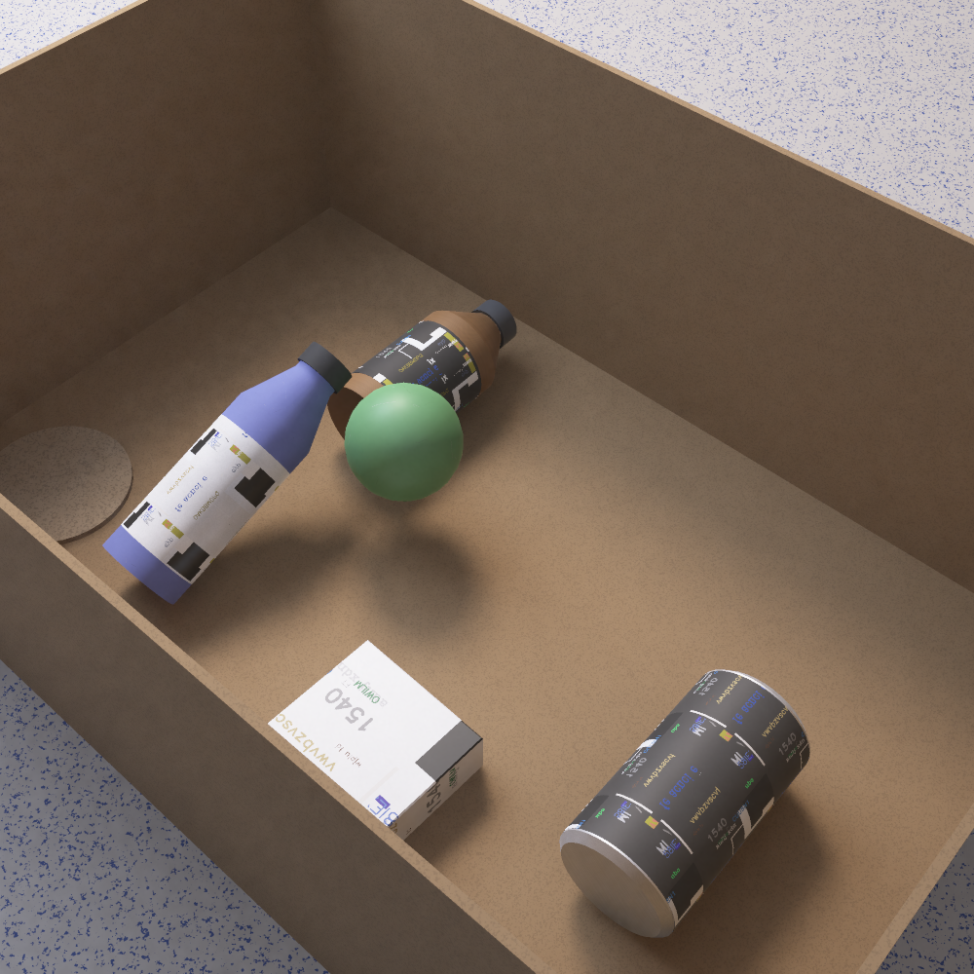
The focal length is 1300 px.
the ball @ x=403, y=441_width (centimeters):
6
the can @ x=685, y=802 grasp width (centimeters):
6
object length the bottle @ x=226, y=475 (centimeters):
16
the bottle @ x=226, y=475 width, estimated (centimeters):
5
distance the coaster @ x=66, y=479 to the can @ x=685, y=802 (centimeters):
43
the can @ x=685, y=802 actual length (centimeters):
13
